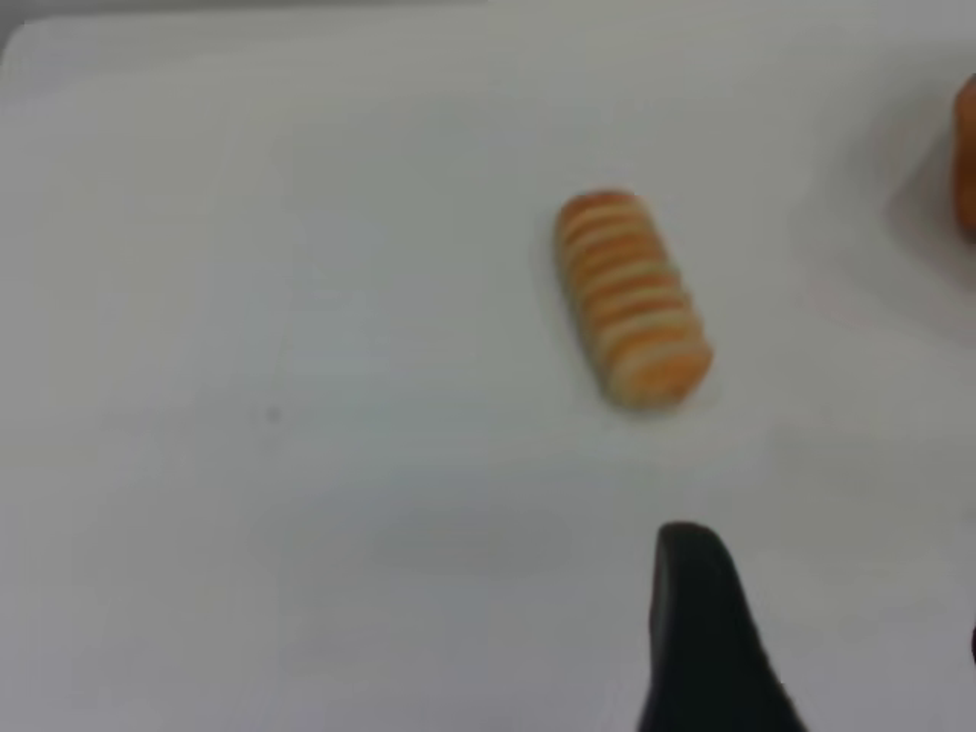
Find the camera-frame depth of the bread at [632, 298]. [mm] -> Somewhere near 517 mm.
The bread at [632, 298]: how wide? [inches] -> 2.5 in wide.
